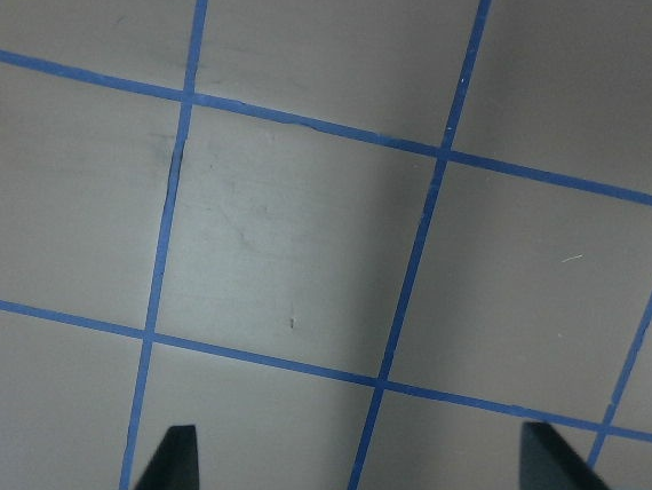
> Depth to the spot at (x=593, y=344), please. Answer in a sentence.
The distance between the lens and the spot at (x=593, y=344) is 21.2in.
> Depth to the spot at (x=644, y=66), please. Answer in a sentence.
The distance between the lens and the spot at (x=644, y=66) is 18.9in.
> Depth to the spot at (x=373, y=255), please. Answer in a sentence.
The distance between the lens and the spot at (x=373, y=255) is 20.3in.
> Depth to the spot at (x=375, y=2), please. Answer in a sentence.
The distance between the lens and the spot at (x=375, y=2) is 18.3in.
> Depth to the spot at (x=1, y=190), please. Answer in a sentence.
The distance between the lens and the spot at (x=1, y=190) is 19.5in.
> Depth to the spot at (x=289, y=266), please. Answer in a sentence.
The distance between the lens and the spot at (x=289, y=266) is 20.4in.
